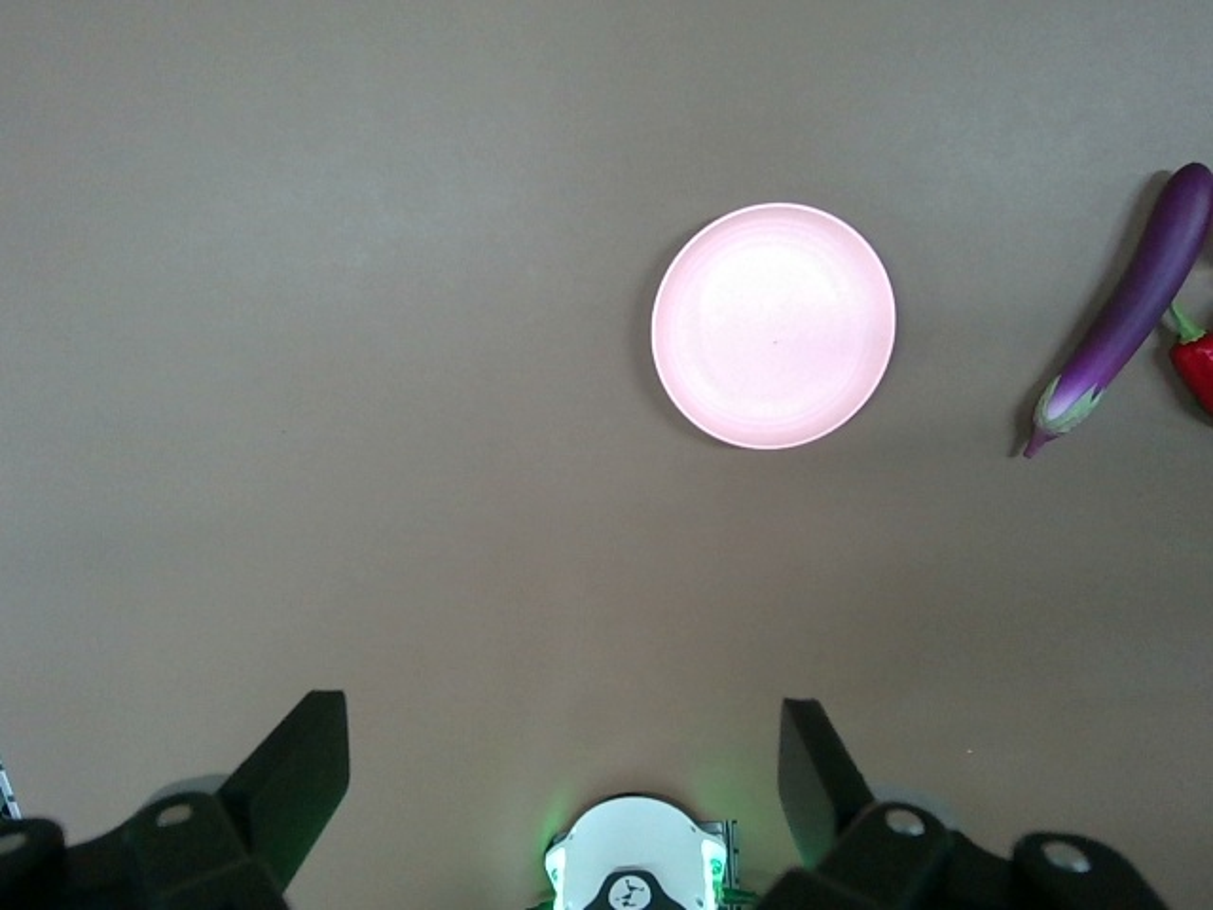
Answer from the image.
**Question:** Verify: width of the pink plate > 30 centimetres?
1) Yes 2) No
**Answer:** 2

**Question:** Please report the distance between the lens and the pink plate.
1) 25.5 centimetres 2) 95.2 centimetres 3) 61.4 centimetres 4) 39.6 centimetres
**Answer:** 3

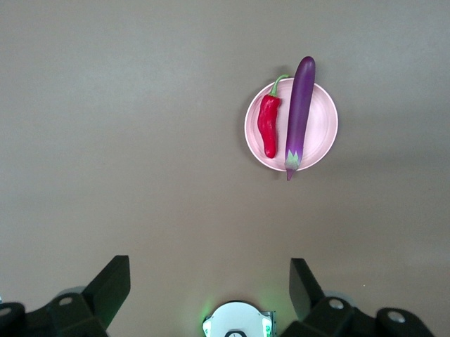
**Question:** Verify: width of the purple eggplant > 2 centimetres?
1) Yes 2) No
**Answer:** 1

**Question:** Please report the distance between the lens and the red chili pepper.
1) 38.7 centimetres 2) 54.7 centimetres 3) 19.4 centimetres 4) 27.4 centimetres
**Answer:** 2

